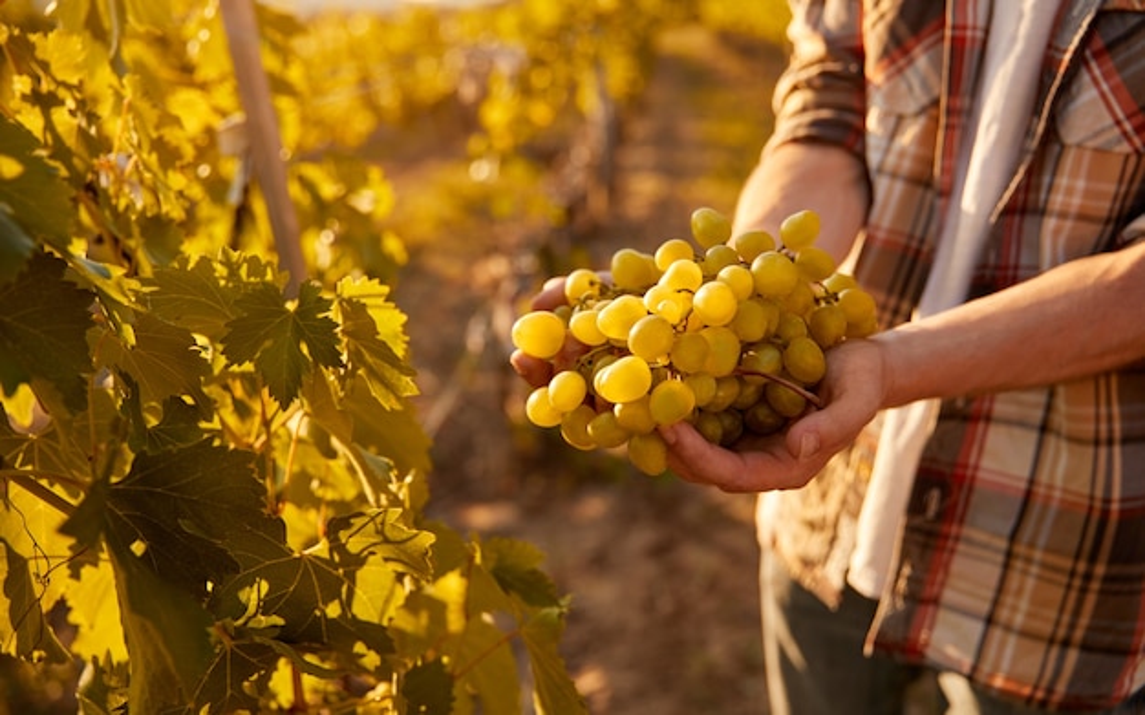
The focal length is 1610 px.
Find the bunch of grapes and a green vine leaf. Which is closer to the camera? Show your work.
Bunch of grapes: pixel (695, 339), depth ≈ 94.5 cm
Green vine leaf: pixel (181, 512), depth ≈ 81.5 cm
Comparison: 81.5 < 94.5
Answer: green vine leaf
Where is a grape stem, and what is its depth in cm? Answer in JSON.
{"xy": [789, 386], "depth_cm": 97.9}
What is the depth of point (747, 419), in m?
1.028
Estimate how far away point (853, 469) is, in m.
1.268
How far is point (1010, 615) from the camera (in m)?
1.180
